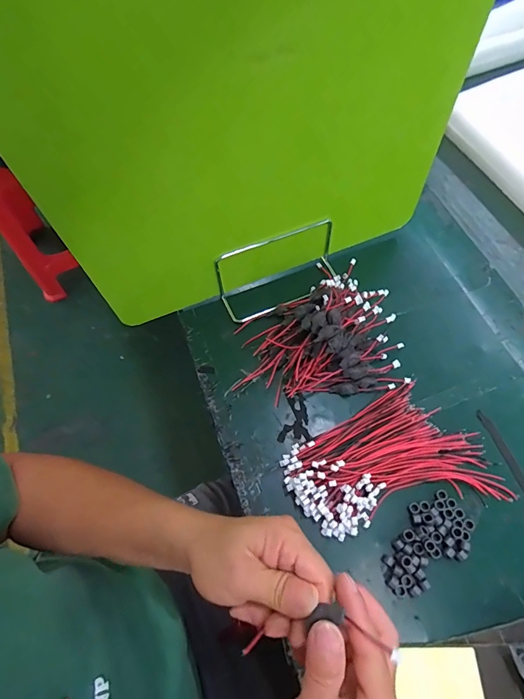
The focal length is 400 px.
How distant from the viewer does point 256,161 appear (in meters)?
0.36

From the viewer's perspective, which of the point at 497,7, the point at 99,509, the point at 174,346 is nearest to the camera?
the point at 99,509

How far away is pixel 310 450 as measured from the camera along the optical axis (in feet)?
1.37

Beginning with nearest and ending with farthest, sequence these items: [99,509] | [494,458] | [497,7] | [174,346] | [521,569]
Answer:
[99,509], [521,569], [494,458], [497,7], [174,346]

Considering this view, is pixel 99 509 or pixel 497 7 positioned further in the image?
pixel 497 7

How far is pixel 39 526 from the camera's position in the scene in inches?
12.54

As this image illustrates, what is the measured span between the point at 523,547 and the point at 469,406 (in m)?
0.14

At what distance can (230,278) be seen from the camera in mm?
483

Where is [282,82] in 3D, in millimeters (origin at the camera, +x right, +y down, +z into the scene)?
(16, -204, 305)

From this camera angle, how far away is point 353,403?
0.45m

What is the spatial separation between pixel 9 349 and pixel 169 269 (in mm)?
1043

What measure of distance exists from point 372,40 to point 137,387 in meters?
1.11

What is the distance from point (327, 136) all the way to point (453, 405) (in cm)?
30.7

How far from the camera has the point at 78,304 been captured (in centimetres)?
127.9

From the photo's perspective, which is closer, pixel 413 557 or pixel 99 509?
pixel 99 509

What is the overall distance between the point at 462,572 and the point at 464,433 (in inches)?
5.23

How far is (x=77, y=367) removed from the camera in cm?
124.3

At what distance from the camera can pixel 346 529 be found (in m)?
0.38

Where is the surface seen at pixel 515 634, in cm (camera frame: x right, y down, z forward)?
(21.6, 24.3, 34.0)

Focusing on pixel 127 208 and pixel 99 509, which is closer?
pixel 99 509

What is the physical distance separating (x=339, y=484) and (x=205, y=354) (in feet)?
0.69

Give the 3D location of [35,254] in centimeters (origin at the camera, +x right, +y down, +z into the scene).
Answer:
(-69.4, -29.1, 122.5)

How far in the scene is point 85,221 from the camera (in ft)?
1.20
